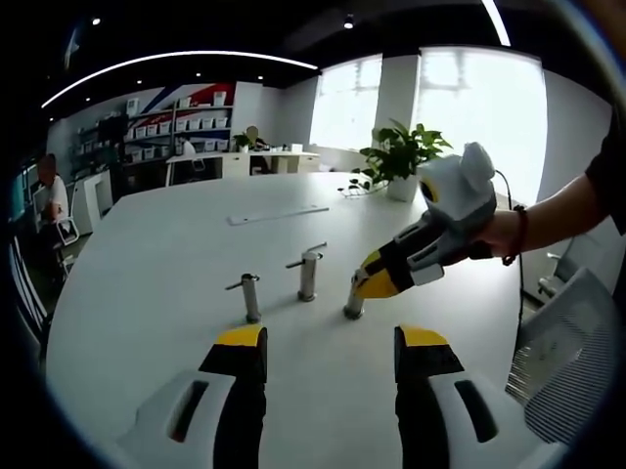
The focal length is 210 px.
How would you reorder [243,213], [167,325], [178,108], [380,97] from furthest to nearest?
[178,108] > [380,97] > [243,213] > [167,325]

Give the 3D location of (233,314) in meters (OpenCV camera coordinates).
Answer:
(-0.113, 0.094, 0.223)

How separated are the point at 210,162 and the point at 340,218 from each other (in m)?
4.125

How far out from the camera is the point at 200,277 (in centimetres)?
27.0

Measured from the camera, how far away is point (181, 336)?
17.1cm

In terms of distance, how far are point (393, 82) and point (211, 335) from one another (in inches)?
129.42

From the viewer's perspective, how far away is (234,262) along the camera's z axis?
320 mm

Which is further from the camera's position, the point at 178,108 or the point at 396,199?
the point at 178,108

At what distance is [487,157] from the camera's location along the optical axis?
132 millimetres

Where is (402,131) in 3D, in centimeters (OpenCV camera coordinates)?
(32.6, -45.3, 75.8)

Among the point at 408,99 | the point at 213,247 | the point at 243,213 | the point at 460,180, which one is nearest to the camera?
the point at 460,180

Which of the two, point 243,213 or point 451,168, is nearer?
point 451,168

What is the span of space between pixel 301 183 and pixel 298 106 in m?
4.399

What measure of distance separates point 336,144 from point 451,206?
3.831 meters

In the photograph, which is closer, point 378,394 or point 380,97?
point 378,394

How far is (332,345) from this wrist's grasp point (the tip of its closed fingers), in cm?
10.7

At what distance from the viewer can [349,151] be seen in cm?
338.1

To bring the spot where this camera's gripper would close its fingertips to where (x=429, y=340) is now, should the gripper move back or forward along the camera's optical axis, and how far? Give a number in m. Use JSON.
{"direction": "back", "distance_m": 0.032}

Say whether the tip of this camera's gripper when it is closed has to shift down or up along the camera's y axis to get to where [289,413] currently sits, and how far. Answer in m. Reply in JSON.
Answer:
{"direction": "down", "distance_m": 0.092}

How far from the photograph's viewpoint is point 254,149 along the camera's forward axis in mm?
3174

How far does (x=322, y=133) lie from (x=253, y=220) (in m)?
3.939

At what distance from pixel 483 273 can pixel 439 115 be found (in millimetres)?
2521

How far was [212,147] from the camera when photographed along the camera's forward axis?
4.061 meters

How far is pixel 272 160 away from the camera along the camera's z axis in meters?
3.675

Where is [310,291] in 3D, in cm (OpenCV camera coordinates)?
(-2.0, 7.0, 26.2)

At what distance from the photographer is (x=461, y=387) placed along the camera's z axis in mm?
47

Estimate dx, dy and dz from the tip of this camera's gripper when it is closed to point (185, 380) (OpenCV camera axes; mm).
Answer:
(-53, -8, -68)
